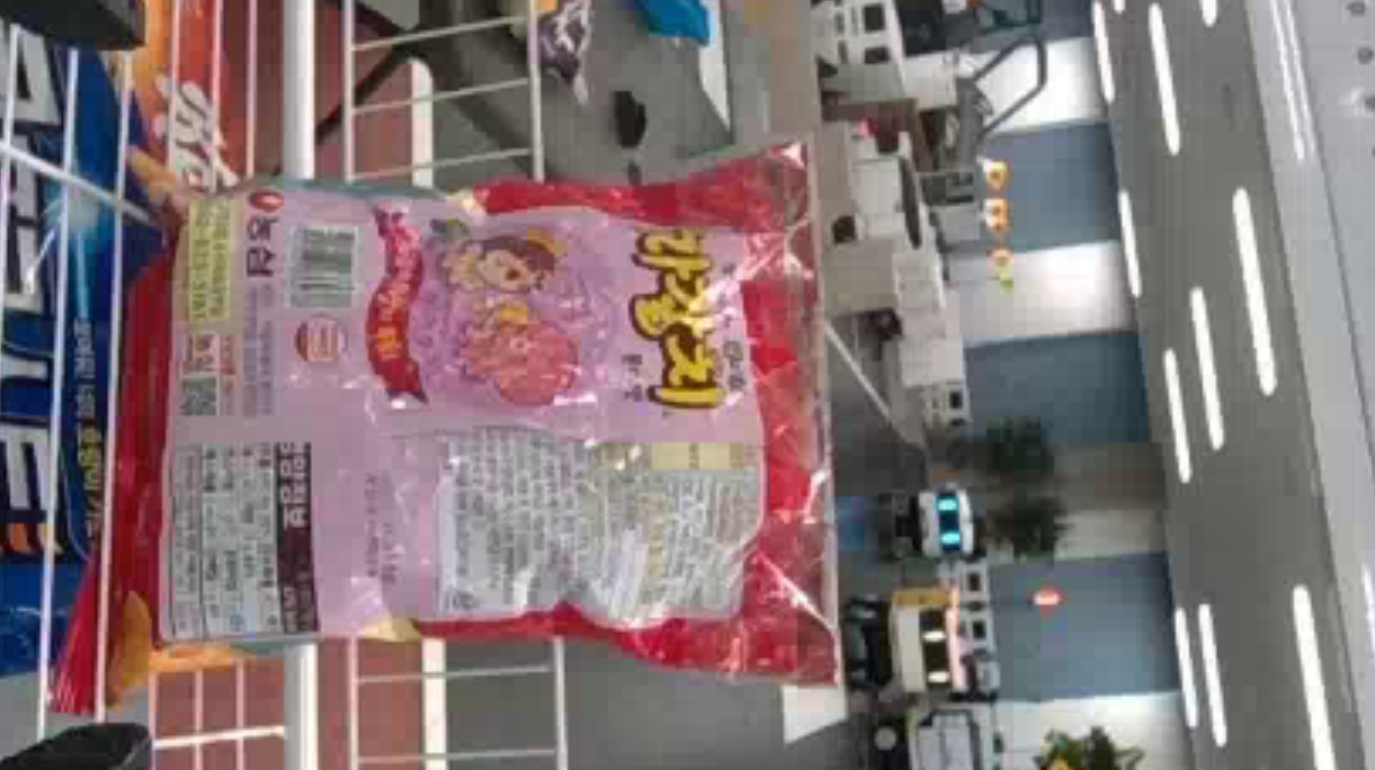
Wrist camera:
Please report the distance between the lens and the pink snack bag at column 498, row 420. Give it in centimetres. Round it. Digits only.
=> 38
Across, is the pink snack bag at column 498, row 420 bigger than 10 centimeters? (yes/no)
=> yes
